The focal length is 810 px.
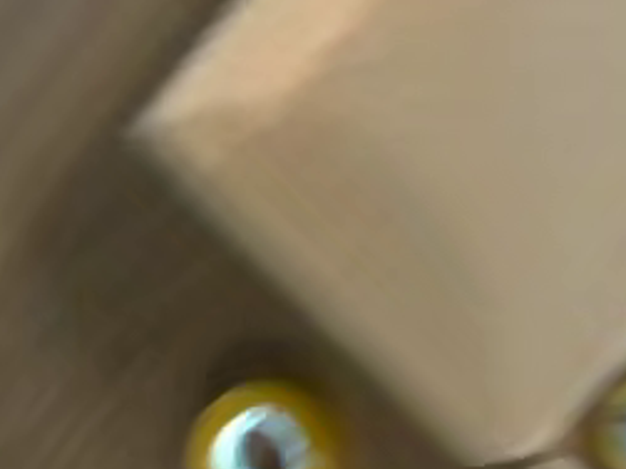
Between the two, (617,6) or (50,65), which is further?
(50,65)

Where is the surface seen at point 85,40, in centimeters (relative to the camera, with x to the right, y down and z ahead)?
(-10.6, -9.0, 37.2)

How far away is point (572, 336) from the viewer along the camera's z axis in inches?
8.44

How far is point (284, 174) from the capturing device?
0.815ft

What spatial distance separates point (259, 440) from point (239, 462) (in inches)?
0.46

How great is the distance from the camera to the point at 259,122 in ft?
0.853

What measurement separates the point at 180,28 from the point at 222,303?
0.126m

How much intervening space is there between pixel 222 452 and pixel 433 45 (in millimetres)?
169

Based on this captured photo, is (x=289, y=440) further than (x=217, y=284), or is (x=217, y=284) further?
(x=217, y=284)

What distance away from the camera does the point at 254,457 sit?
0.310 m

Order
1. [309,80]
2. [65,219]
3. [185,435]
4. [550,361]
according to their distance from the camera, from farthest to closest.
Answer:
[65,219], [185,435], [309,80], [550,361]

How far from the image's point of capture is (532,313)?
22.0 centimetres

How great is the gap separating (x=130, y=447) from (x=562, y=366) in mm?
198

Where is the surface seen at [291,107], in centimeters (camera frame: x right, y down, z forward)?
(-0.7, -4.1, 26.4)

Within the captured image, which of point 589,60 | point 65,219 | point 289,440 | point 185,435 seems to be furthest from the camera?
point 65,219

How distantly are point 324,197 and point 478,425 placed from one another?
0.266ft

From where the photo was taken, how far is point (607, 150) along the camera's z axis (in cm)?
22.6

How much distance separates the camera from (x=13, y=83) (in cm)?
37.8

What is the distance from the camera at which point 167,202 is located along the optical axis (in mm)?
351

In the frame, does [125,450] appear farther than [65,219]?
No

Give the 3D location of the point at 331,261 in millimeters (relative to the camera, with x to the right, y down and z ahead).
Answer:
(5, 8, 228)

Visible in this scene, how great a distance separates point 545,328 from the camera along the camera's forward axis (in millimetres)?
217

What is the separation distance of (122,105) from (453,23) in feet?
0.553
